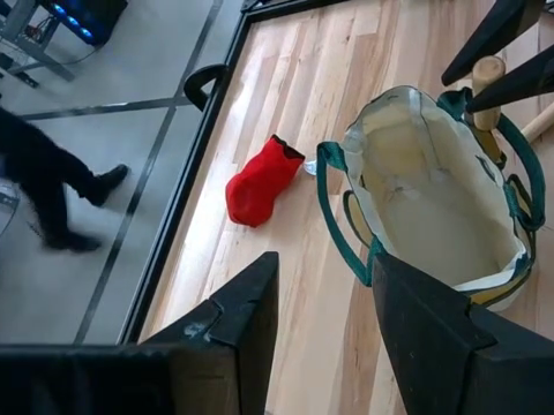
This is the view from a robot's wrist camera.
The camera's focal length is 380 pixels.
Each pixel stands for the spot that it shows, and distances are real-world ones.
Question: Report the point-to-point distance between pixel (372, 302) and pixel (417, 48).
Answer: 14.9 inches.

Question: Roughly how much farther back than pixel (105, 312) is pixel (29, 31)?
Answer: 36.6 inches.

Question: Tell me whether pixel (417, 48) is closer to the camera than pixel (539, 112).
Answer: Nope.

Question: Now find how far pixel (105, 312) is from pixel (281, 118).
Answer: 64.2 inches.

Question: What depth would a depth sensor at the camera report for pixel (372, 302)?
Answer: 16.9 inches.

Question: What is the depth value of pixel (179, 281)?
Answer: 22.8 inches.

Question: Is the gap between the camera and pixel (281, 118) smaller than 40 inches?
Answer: Yep.

